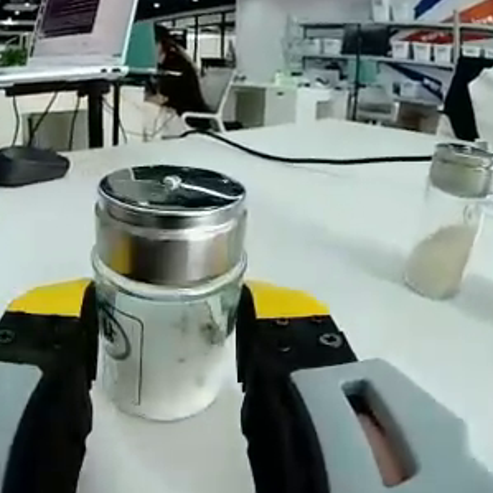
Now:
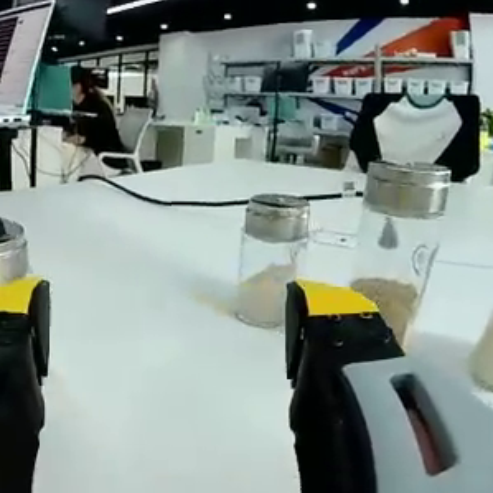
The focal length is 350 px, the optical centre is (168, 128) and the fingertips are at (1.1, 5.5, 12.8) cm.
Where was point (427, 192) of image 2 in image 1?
out of view
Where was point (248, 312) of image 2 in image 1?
[419, 279]
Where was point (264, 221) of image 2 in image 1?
[453, 171]
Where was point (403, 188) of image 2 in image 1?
out of view
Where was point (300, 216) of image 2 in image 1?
[489, 168]
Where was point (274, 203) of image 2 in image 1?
[462, 151]
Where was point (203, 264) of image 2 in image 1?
[348, 225]
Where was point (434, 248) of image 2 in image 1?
out of view
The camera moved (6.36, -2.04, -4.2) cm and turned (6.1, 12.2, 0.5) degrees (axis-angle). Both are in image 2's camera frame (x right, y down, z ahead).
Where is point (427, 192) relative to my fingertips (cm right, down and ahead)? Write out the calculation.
Same point in image 1: out of view, so can't triangulate
Depth by eye ≈ 14.1 cm
Right of the camera ≈ 13.4 cm
Down from the camera ≈ 3.3 cm
Offset = (right, down, depth) - fingertips = (13.4, 3.3, 14.1) - (1.1, 5.5, 12.8) = (12.3, -2.2, 1.3) cm
Would closing now pinch that exact spot? no
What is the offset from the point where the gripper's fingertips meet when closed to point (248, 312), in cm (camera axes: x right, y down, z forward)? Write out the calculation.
Same point in image 1: (419, 279)
Lens distortion: too large to triangulate
Depth by eye ≈ 21.4 cm
Right of the camera ≈ 5.6 cm
Down from the camera ≈ 12.8 cm
Offset = (right, down, depth) - fingertips = (5.6, 12.8, 21.4) - (1.1, 5.5, 12.8) = (4.5, 7.3, 8.6) cm
Would closing now pinch that exact spot? no
